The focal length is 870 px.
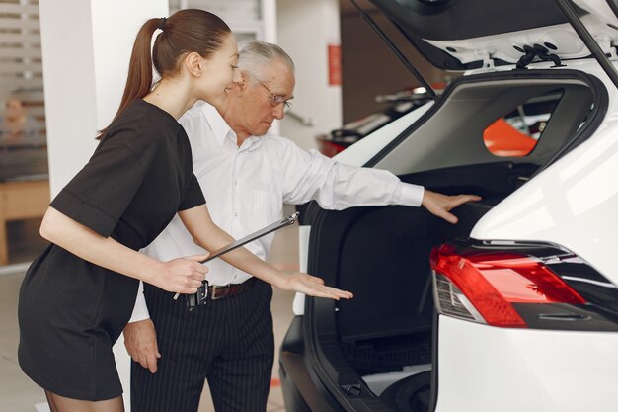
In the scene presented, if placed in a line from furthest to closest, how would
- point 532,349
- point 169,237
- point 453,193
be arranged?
point 453,193, point 169,237, point 532,349

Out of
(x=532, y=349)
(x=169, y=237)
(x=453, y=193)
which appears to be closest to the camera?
(x=532, y=349)

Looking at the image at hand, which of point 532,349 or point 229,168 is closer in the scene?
point 532,349

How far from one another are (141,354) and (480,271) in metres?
1.02

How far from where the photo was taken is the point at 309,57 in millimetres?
11953

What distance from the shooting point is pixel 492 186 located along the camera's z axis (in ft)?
10.2

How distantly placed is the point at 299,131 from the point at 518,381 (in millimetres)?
10249

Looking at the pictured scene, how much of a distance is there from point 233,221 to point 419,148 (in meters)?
0.79

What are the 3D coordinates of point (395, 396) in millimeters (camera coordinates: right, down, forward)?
(275, 607, 2764)

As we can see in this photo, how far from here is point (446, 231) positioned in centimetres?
310

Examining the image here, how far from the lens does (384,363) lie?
303 cm

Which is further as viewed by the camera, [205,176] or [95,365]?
[205,176]

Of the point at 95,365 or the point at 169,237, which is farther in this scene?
the point at 169,237

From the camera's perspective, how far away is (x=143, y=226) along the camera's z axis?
2.14 metres

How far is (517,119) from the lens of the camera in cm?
640

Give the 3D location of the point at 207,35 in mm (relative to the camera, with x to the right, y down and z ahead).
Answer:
(-248, -419, 2129)

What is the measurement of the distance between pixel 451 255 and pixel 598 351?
39 cm

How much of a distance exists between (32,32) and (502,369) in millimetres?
6931

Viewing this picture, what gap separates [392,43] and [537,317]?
1.35 meters

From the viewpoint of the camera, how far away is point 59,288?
6.77 feet

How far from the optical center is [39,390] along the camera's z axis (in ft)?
14.0

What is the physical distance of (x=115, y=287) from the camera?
2141 millimetres

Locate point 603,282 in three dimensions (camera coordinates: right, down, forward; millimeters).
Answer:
(637, 164, 1874)
